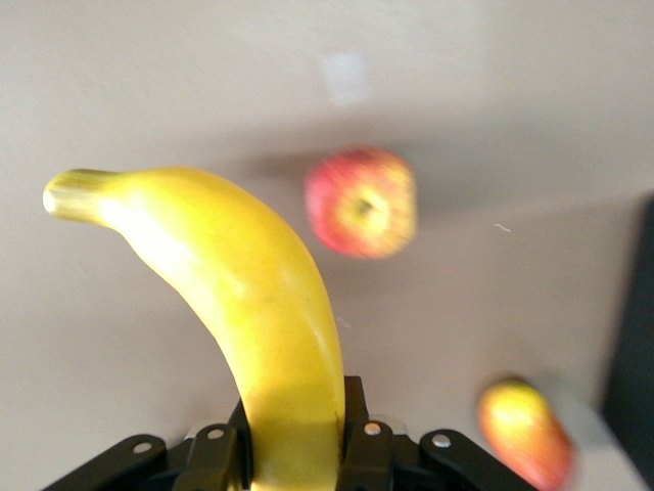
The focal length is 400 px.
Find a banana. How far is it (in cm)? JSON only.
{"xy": [223, 250], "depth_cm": 11.0}
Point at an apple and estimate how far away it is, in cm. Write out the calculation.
Pixel: (360, 191)
Endpoints: (360, 147), (360, 258)
Size in the image = 258 - 147 = 111 px
Real size ≈ 6.7 cm
Distance = focal length * real size / size in the image = 400 * 6.7 / 111 = 24.1 cm
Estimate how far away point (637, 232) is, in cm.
29.8
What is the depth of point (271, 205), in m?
0.290
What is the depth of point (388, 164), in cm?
23.0
